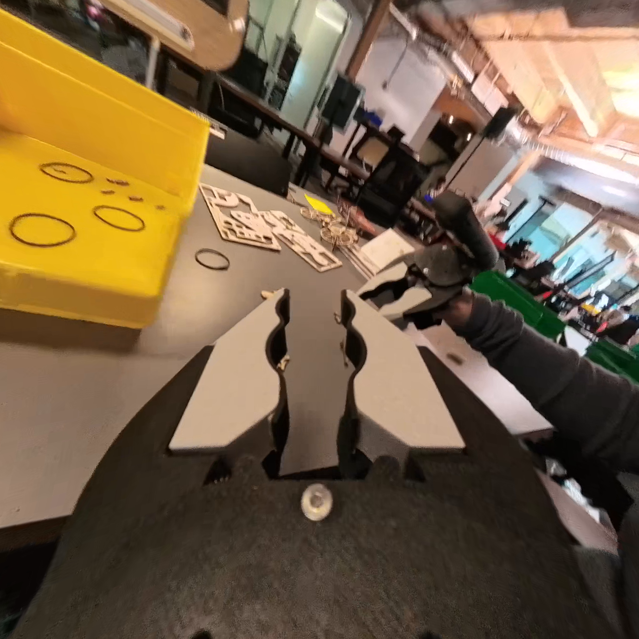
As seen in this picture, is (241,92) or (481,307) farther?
(241,92)

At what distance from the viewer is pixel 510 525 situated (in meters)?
0.05

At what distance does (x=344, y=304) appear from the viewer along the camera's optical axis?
0.13 m

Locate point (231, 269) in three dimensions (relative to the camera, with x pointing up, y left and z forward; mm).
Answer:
(59, 103, 314)

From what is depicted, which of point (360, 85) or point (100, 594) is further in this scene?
point (360, 85)

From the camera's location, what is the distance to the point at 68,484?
12.3cm

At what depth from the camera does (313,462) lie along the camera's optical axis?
0.19 metres

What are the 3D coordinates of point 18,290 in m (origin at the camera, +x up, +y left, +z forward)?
(0.015, 0.156, 0.139)

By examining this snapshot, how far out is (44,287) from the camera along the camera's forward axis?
14.1 cm

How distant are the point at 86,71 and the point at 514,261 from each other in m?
5.03

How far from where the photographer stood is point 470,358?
483mm

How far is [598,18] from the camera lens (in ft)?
7.68

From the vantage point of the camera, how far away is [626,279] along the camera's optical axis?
4.83m

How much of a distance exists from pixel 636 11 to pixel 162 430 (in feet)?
13.29

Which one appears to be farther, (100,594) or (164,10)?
(164,10)

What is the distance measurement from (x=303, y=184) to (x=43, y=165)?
2.33 metres

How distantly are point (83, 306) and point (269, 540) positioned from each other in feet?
0.57
